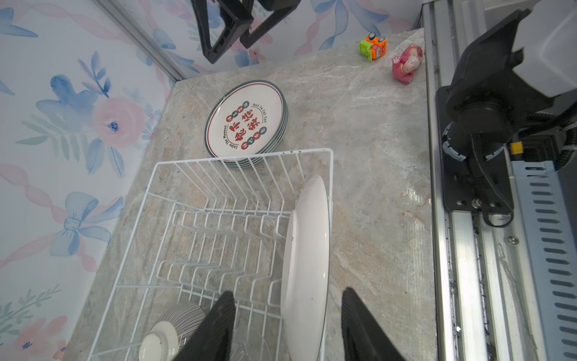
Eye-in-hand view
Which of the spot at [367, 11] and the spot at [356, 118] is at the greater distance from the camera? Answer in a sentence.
The spot at [367, 11] is the more distant one.
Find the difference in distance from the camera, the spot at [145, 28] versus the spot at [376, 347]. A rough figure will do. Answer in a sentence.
My estimate is 53 centimeters.
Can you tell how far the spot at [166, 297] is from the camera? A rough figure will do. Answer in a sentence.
The depth is 41 centimeters.
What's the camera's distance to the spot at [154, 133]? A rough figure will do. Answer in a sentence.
It's roughly 66 centimeters from the lens.
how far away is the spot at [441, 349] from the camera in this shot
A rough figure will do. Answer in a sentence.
I'd estimate 24 centimeters.
